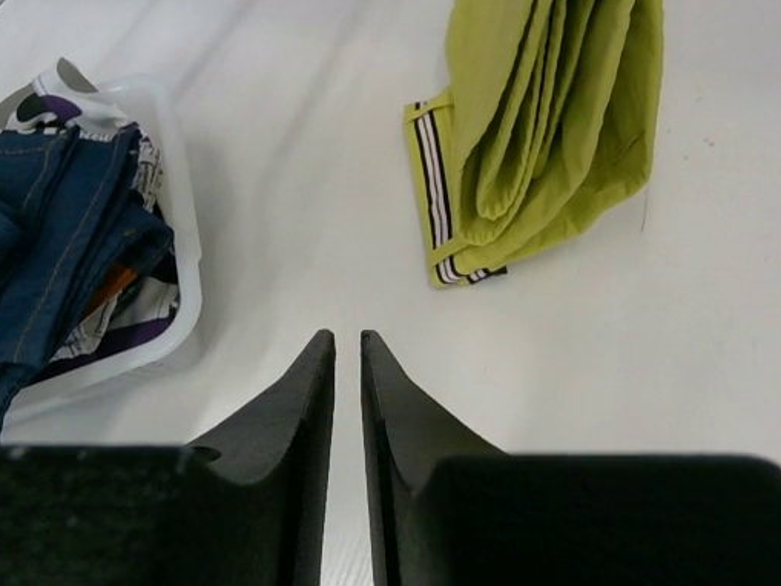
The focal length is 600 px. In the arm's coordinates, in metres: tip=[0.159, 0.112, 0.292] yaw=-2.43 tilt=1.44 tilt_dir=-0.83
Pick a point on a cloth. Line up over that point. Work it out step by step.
Cloth: at (536, 138)
Where the gripper would land: (430, 524)
Error right in the image ≈ 0.082 m
Error up in the image ≈ 0.178 m
Image right, in the arm's axes = (cos(yaw), sin(yaw)) = (cos(-2.43), sin(-2.43)) = (-0.757, -0.653)
Image up, in the arm's axes = (-sin(yaw), cos(yaw)) = (0.653, -0.757)
Move = error right × image right + error up × image up = 0.082 × (-0.757, -0.653) + 0.178 × (0.653, -0.757) = (0.054, -0.188) m
Target = tip + move = (0.159, 0.112) + (0.054, -0.188) = (0.213, -0.076) m
Distance to move = √(0.054² + (-0.188)²) = 0.196 m
Lined up already (within 0.02 m)? 0.196 ≥ 0.02, so no
